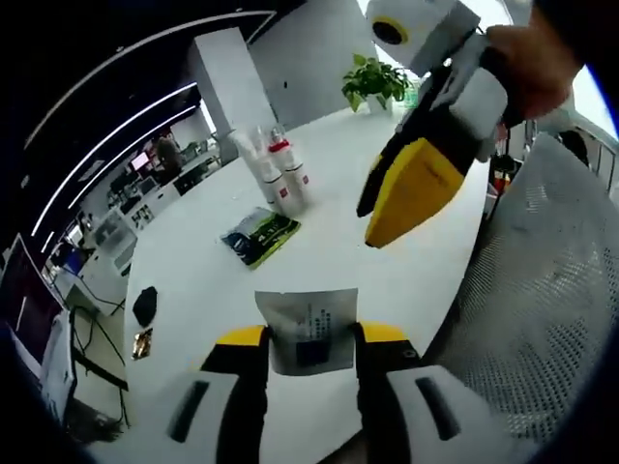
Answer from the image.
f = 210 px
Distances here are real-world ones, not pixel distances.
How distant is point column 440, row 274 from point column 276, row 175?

~292 millimetres

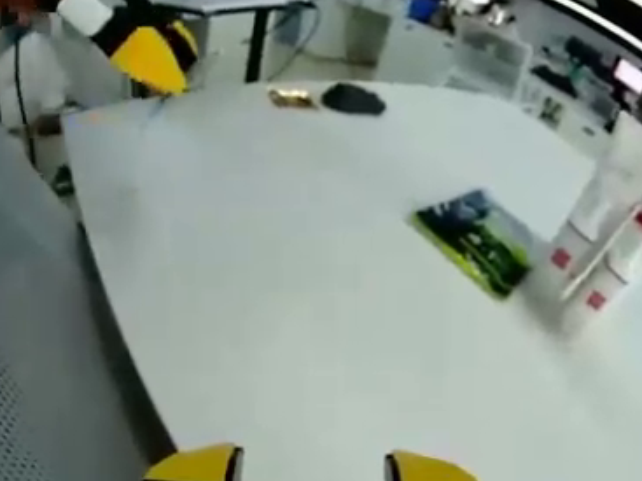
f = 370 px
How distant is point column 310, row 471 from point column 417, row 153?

~405 millimetres

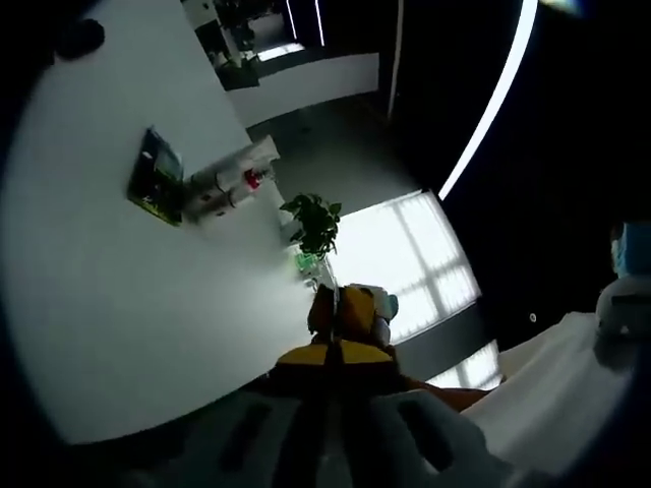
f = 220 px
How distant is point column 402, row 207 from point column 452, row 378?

~2441 millimetres

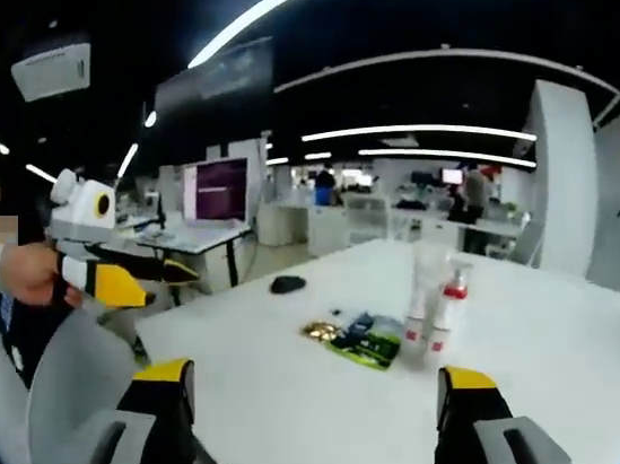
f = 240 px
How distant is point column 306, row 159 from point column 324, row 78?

~2588 millimetres

